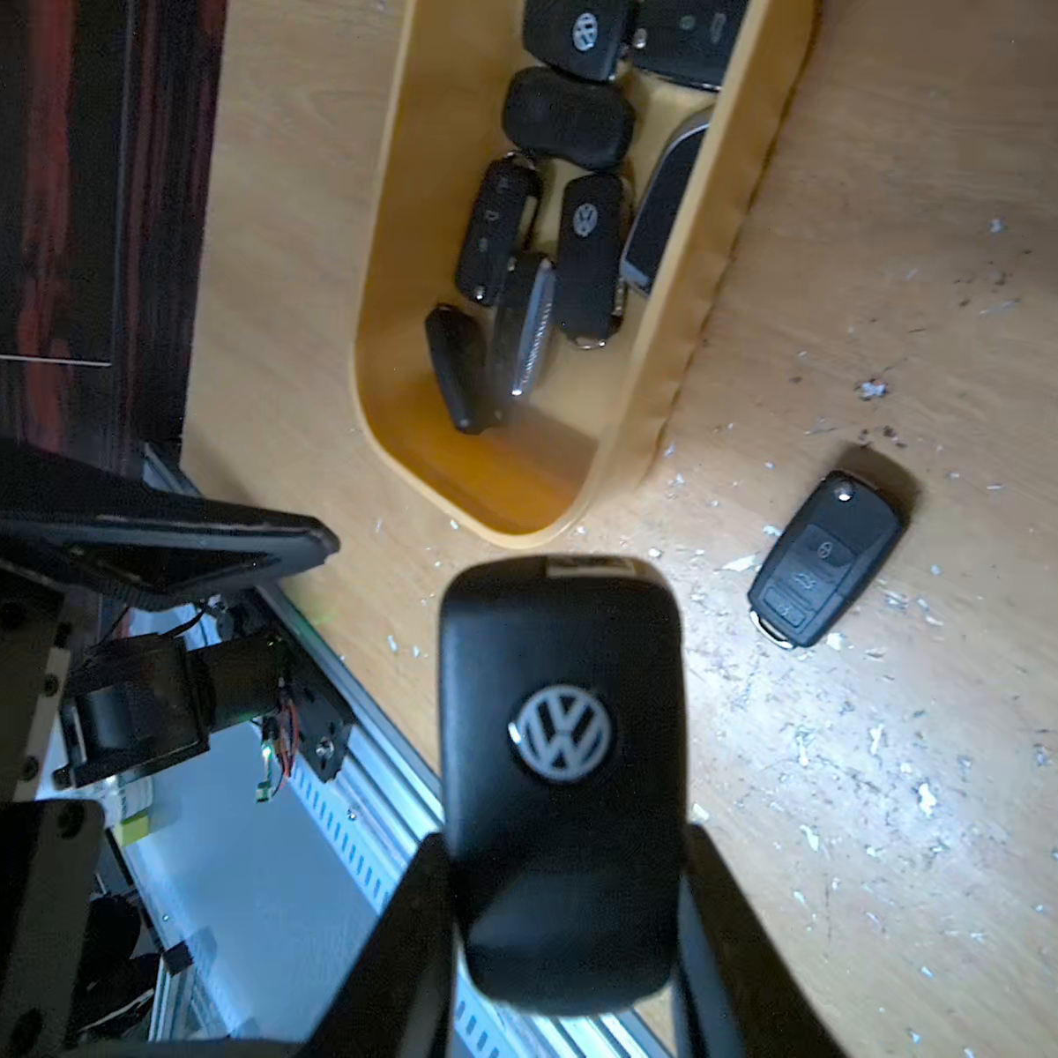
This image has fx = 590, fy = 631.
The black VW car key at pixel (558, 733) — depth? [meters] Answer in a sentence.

The depth of the black VW car key at pixel (558, 733) is 0.077 m.

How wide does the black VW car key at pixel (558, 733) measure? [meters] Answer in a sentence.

In reality, the black VW car key at pixel (558, 733) is 0.032 m wide.

